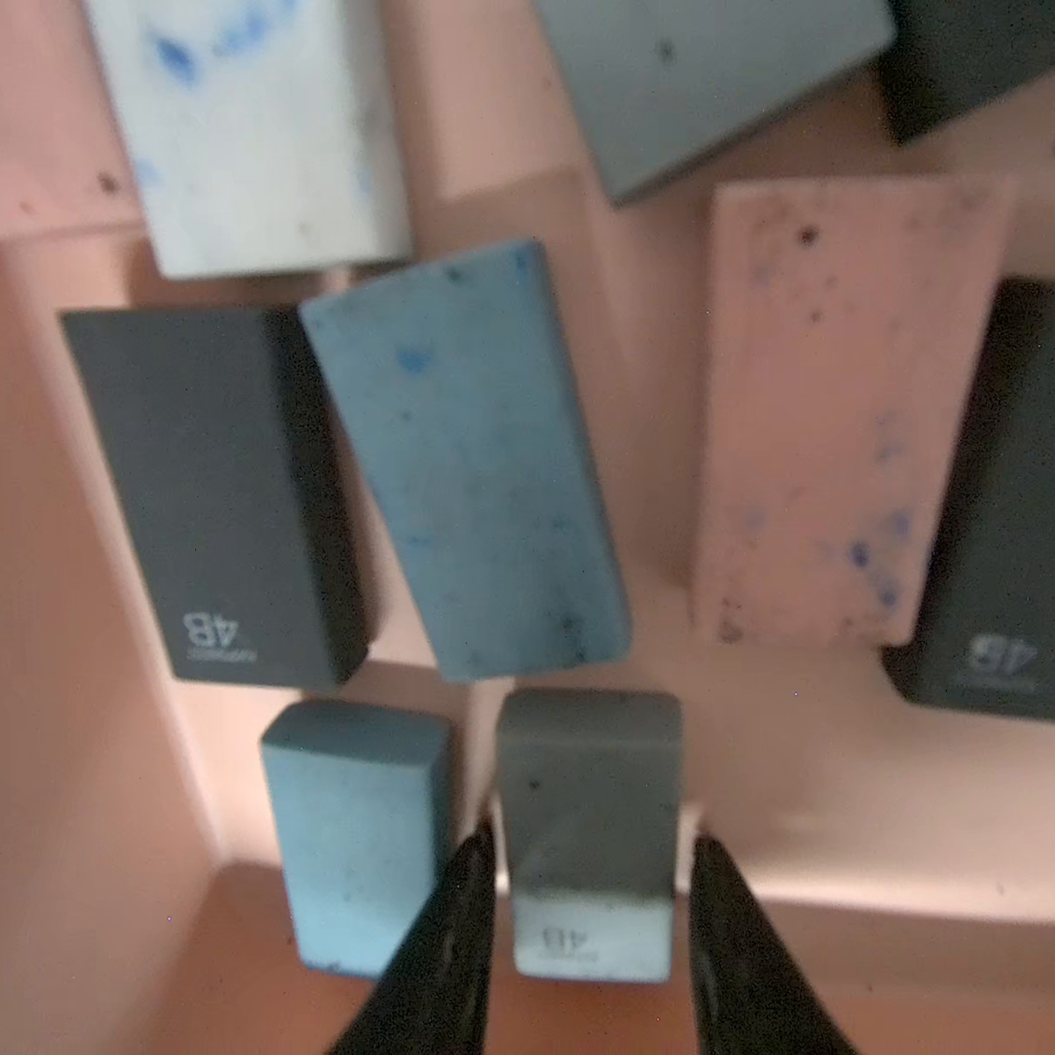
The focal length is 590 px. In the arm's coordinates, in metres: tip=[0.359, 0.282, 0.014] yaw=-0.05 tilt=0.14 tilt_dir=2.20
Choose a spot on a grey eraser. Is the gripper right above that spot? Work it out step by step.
Grey eraser: pixel (589, 823)
Going straight down, the gripper lands at: (604, 866)
Error right in the picture ≈ -0.001 m
Error up in the picture ≈ 0.017 m
Picture right, in the arm's axes = (cos(yaw), sin(yaw)) = (cos(-0.05), sin(-0.05)) = (0.999, -0.050)
Picture up, in the arm's axes = (-sin(yaw), cos(yaw)) = (0.050, 0.999)
Move = error right × picture right + error up × picture up = -0.001 × (0.999, -0.050) + 0.017 × (0.050, 0.999) = (0.000, 0.017) m
New position = tip + move = (0.359, 0.282) + (0.000, 0.017) = (0.359, 0.299) m
Length of the move = √(0.000² + 0.017²) = 0.017 m
Lined up (within 0.02 m)? 0.017 < 0.02, so yes
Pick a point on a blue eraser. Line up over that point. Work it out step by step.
Blue eraser: pixel (356, 840)
Going straight down, the gripper lands at: (604, 866)
Error right in the picture ≈ -0.035 m
Error up in the picture ≈ 0.011 m
Picture right, in the arm's axes = (cos(yaw), sin(yaw)) = (cos(-0.05), sin(-0.05)) = (0.999, -0.050)
Picture up, in the arm's axes = (-sin(yaw), cos(yaw)) = (0.050, 0.999)
Move = error right × picture right + error up × picture up = -0.035 × (0.999, -0.050) + 0.011 × (0.050, 0.999) = (-0.034, 0.013) m
New position = tip + move = (0.359, 0.282) + (-0.034, 0.013) = (0.325, 0.295) m
Length of the move = √((-0.034)² + 0.013²) = 0.036 m
Lined up before moving (within 0.02 m)? 0.036 ≥ 0.02, so no
